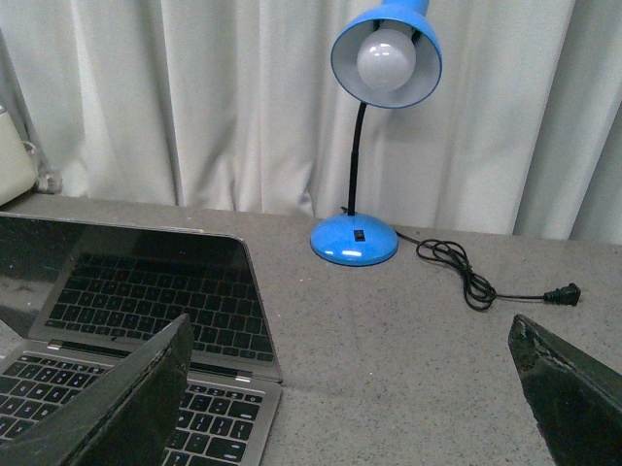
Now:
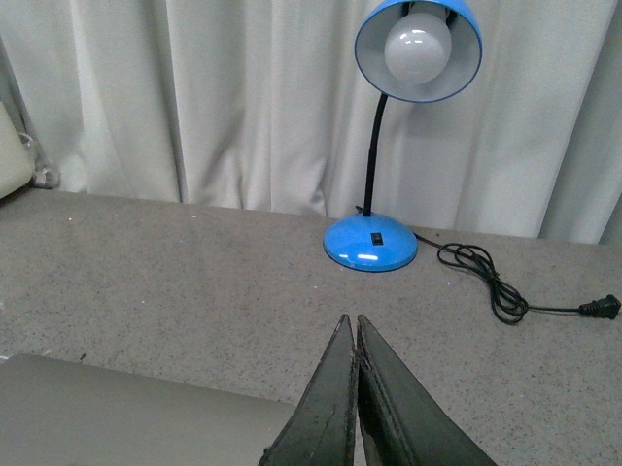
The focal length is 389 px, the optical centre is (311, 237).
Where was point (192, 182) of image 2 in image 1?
[188, 185]
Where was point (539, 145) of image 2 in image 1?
[509, 147]
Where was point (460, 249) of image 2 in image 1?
[437, 245]
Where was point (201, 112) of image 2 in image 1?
[195, 119]
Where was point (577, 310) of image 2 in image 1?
[542, 297]
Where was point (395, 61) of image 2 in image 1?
[366, 72]
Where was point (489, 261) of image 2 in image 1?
[463, 255]
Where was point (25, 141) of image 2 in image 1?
[29, 149]
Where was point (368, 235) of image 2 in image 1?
[351, 232]
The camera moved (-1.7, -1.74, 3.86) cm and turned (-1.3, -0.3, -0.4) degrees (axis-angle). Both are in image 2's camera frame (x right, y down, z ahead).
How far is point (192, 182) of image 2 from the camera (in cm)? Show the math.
In image 1: (188, 185)
Lens distortion: small
Corrected for the turn = (188, 185) rotated by (1.3, 0.3, 0.4) degrees = (190, 175)
Disparity in y = 175 - 182 = -7 px, too small to triangulate
Depth ≈ 68.6 cm
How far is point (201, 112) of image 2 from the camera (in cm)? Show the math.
In image 1: (195, 119)
Lens distortion: small
Corrected for the turn = (195, 119) rotated by (1.3, 0.3, 0.4) degrees = (197, 109)
Disparity in x = 197 - 201 = -4 px, too small to triangulate
Depth ≈ 61.5 cm
